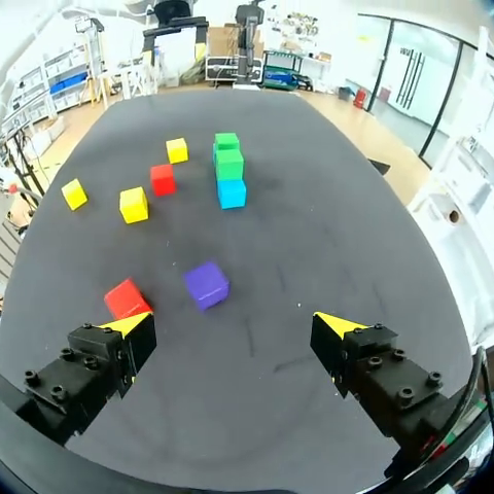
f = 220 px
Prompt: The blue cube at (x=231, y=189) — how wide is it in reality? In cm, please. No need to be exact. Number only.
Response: 3

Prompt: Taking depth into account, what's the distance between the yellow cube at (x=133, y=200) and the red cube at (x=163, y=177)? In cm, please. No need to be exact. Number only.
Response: 5

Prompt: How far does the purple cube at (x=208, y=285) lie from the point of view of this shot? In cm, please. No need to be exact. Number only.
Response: 18

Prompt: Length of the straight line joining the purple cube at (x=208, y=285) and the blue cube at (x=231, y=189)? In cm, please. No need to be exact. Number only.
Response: 13

